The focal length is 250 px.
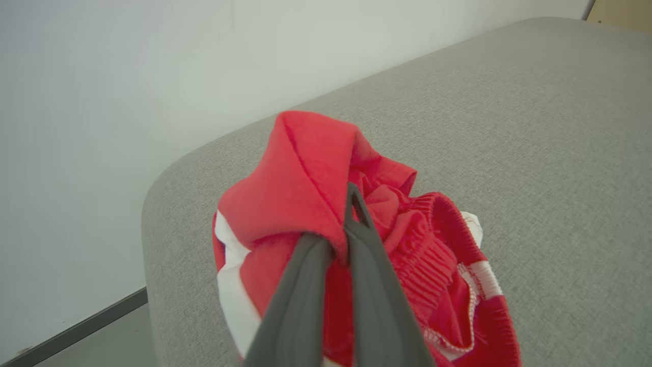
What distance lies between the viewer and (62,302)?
0.467 metres

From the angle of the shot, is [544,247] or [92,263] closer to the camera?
[544,247]

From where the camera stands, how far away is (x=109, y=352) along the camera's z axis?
0.432m

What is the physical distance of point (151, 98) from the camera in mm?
322

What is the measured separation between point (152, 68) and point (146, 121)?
0.250ft

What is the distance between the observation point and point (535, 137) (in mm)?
240

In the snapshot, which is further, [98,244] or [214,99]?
[98,244]

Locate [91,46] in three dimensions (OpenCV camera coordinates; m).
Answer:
(-0.258, -0.149, 0.256)

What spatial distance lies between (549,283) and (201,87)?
1.375ft

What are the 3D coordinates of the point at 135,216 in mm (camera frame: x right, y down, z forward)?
(-340, 61, 432)

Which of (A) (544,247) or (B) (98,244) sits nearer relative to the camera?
(A) (544,247)

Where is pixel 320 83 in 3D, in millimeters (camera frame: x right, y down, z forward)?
(-12, -171, 431)

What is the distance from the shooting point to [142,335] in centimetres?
45.8

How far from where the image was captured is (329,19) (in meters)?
0.368

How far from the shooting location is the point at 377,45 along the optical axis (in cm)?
43.7

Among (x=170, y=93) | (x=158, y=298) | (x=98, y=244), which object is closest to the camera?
(x=158, y=298)

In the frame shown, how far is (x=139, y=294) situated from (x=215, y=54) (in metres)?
0.499

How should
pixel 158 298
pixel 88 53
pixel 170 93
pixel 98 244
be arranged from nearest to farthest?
pixel 158 298 < pixel 88 53 < pixel 170 93 < pixel 98 244

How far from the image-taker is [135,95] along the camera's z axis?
31.1 centimetres

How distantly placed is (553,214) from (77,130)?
0.510 metres

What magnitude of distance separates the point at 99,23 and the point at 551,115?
49.3cm

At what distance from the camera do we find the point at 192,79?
1.092ft

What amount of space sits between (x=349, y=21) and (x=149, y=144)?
35.6cm
